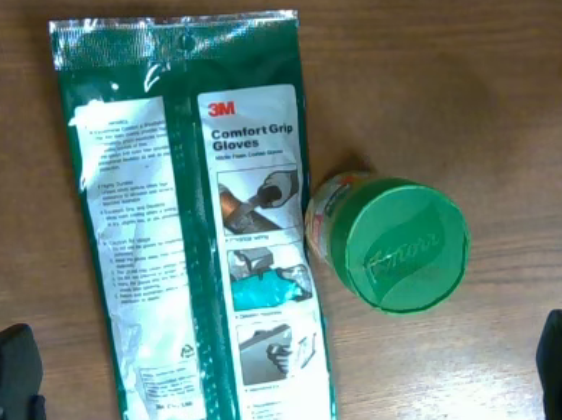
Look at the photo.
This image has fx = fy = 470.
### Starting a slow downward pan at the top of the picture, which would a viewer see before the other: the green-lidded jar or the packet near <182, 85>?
the packet

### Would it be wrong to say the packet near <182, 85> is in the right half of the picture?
yes

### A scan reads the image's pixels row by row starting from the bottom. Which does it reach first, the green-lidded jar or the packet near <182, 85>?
the green-lidded jar

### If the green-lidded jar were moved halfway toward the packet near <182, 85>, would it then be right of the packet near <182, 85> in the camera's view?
yes

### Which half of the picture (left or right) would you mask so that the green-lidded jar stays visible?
left

